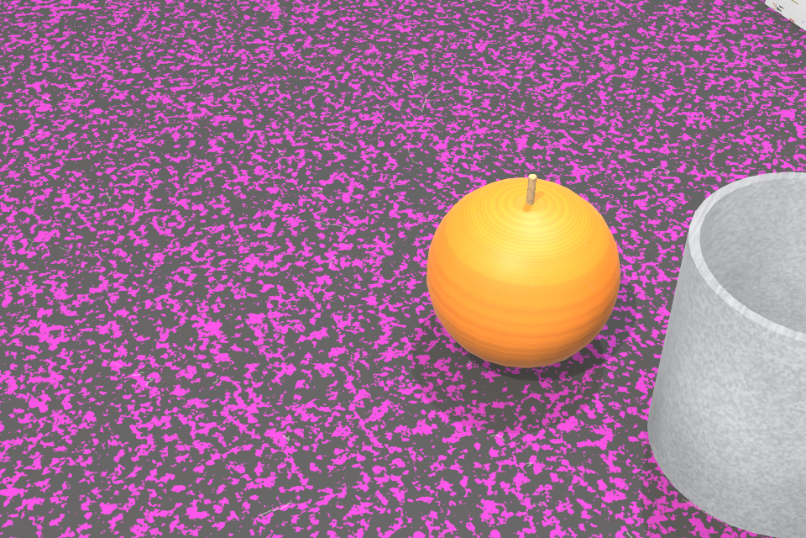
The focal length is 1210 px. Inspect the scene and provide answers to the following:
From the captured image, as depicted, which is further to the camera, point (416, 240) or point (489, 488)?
point (416, 240)

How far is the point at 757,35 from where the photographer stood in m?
0.566

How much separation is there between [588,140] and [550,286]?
0.499 feet

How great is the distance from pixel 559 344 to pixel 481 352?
0.082 ft

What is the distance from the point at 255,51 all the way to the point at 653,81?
0.179 meters

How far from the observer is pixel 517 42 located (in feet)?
1.831

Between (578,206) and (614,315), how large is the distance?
2.31 inches

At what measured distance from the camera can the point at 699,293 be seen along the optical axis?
324 mm

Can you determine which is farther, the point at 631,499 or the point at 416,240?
the point at 416,240

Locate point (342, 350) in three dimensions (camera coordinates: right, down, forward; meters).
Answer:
(-0.020, 0.028, 0.406)

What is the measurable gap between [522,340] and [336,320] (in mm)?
76

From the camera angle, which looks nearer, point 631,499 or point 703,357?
point 703,357

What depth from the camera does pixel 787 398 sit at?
0.316m

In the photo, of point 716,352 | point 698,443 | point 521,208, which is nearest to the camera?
point 716,352

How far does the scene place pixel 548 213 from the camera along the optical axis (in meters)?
0.371

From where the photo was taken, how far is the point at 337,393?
1.284ft

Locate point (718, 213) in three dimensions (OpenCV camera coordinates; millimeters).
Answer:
(91, -16, 350)

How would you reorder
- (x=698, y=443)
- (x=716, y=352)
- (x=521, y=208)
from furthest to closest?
1. (x=521, y=208)
2. (x=698, y=443)
3. (x=716, y=352)

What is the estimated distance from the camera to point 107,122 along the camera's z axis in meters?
0.505

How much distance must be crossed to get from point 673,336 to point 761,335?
4.0 centimetres

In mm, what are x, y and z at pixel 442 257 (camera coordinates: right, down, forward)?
(12, -4, 378)

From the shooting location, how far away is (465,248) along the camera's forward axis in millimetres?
371

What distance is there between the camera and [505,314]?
0.366 meters
